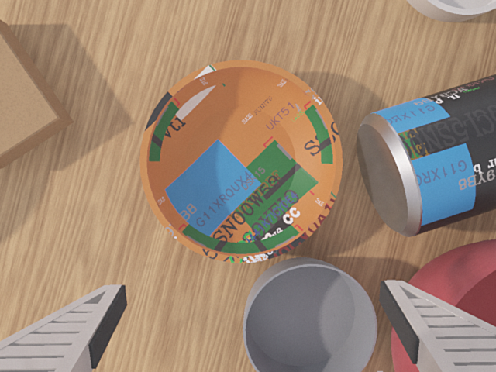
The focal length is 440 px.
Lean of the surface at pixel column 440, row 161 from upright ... 84 degrees
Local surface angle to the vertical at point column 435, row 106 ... 35 degrees
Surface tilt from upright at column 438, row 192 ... 74 degrees
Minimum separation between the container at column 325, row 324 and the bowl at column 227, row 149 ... 0.7 centimetres
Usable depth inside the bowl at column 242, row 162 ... 2.3 centimetres
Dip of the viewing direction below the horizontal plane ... 86 degrees
